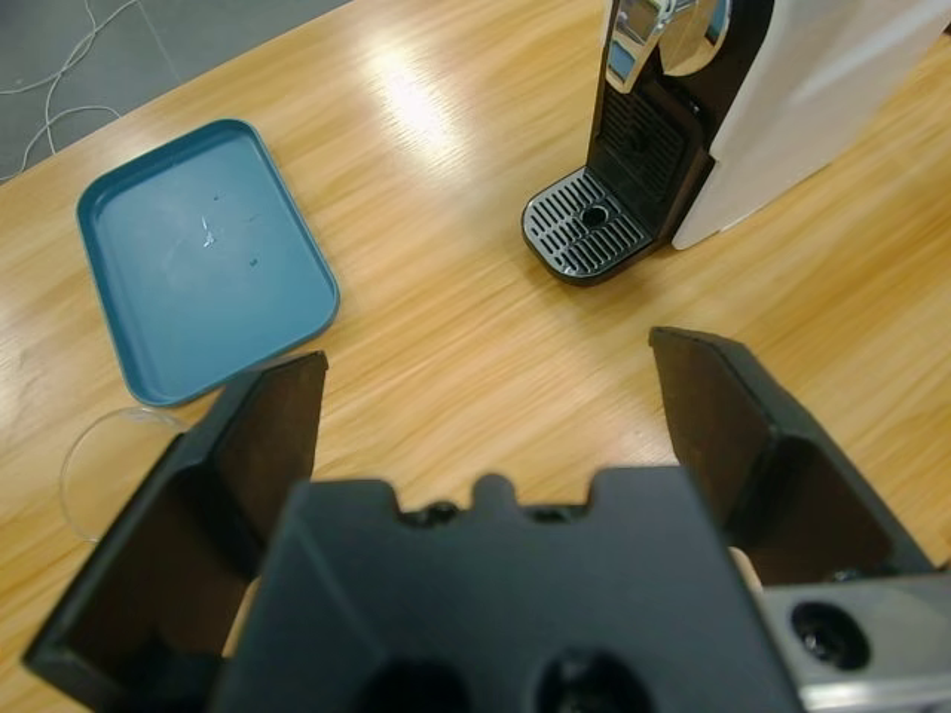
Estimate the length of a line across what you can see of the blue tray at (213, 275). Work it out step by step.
Physical size ≈ 17.0 cm
Opposite edges: (104, 308), (298, 211)
Size in pixels = √((298 - 104)² + (308 - 211)²) = 217 px
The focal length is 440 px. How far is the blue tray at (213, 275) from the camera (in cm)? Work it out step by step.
Depth = focal length · physical size / size in pixels = 440 · 17.0 / 217 = 34.5 cm
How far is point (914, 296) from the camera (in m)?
0.324
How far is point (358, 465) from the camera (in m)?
0.308
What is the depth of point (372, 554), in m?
0.050
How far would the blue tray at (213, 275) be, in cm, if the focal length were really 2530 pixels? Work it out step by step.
Depth = focal length · physical size / size in pixels = 2530 · 17.0 / 217 = 198.2 cm
